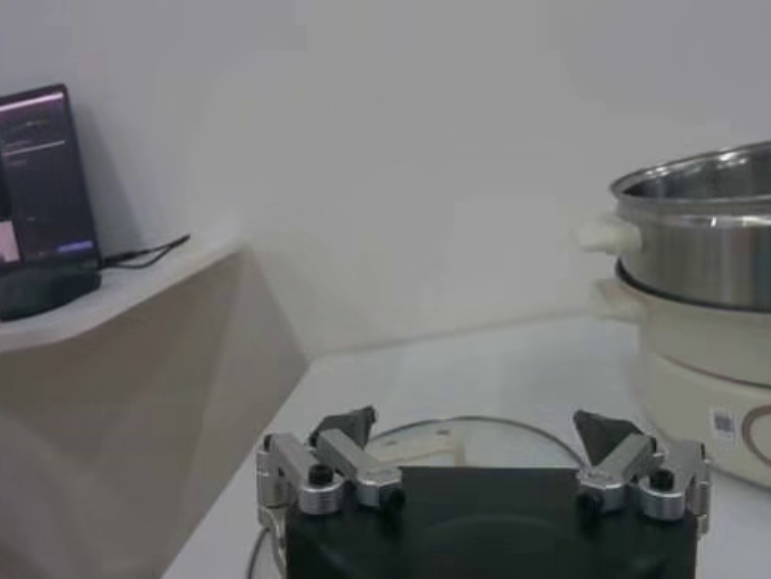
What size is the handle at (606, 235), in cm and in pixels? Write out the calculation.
Actual span ≈ 5.1 cm
Edge pixels: (575, 235), (639, 235)
Span in the image = 639 - 575 = 64 px
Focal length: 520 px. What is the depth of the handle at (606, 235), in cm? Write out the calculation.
Distance = focal length · actual span / span in the image = 520 · 5.1 / 64 = 41.4 cm
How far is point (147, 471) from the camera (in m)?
0.898
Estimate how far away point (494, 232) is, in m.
0.744
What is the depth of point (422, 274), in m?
0.767
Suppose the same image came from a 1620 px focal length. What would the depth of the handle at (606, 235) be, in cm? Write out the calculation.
Distance = focal length · actual span / span in the image = 1620 · 5.1 / 64 = 129.1 cm
